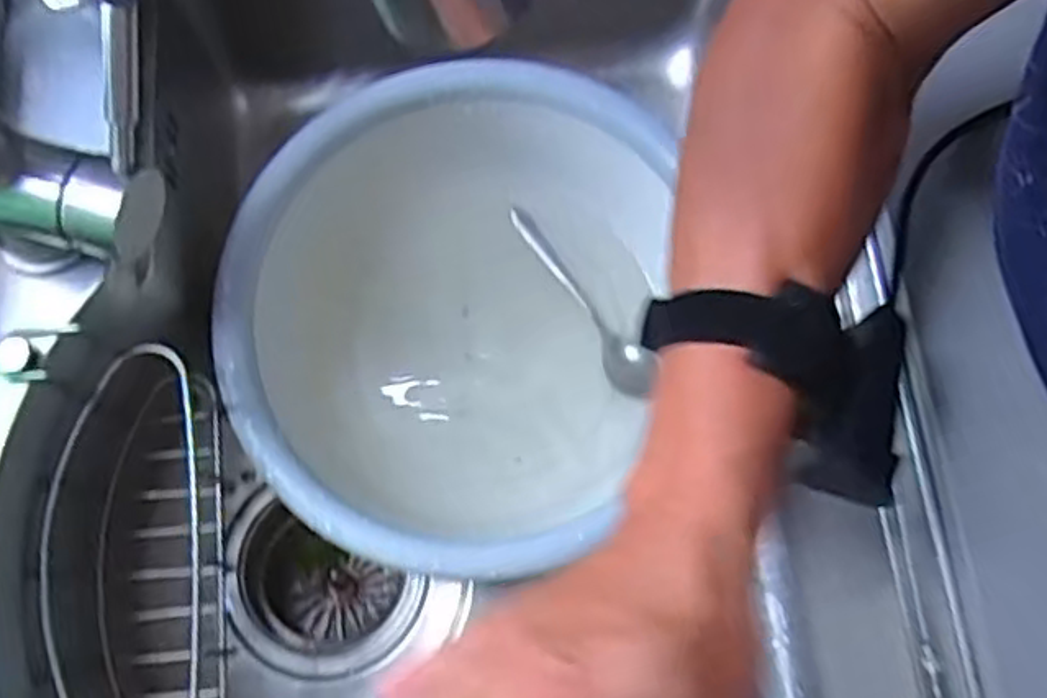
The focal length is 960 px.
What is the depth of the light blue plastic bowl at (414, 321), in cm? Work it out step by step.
Edges: (453, 60), (453, 579)
Actual size ≈ 33.9 cm
Size in the image = 579 - 60 = 519 px
Distance from the camera = focal length * actual size / size in the image = 960 * 33.9 / 519 = 62.7 cm
